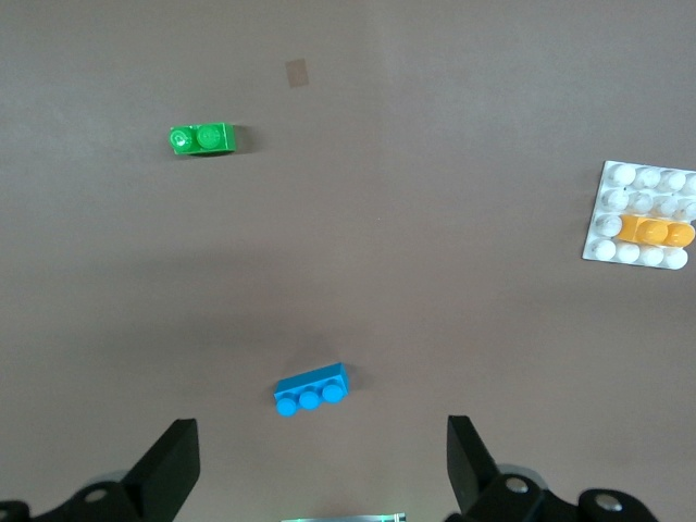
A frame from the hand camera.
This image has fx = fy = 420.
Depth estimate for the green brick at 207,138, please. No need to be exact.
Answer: 48 centimetres
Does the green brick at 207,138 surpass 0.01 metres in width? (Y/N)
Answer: Y
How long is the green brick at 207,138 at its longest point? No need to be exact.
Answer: 7 centimetres
